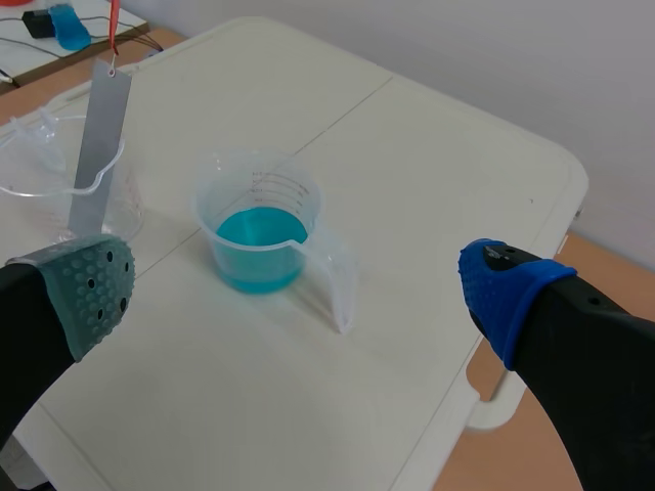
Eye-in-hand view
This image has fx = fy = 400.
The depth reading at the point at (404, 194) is 41.0 centimeters.
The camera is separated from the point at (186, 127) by 45.3 centimeters.
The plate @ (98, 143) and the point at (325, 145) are 22.3 centimeters apart.
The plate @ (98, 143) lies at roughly 32.0 centimeters from the camera.
